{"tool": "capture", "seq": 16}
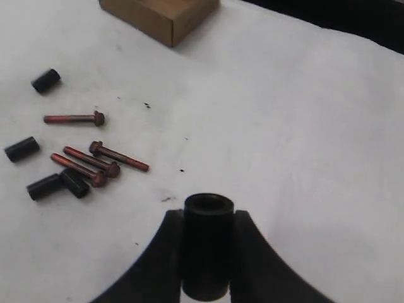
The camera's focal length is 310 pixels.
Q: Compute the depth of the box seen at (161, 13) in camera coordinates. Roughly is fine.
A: 45 cm
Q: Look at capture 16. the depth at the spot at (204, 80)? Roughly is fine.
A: 46 cm
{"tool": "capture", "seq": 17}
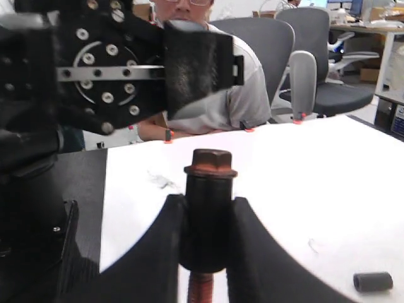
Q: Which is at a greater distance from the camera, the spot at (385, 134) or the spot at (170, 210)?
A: The spot at (385, 134)
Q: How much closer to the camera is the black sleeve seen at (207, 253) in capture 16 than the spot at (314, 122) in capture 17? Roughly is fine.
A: 66 cm
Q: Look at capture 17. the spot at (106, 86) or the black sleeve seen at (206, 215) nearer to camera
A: The black sleeve seen at (206, 215)
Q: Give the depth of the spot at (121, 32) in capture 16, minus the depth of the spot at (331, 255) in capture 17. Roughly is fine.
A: 12 cm
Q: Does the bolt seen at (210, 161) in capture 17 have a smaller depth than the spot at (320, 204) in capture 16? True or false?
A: True
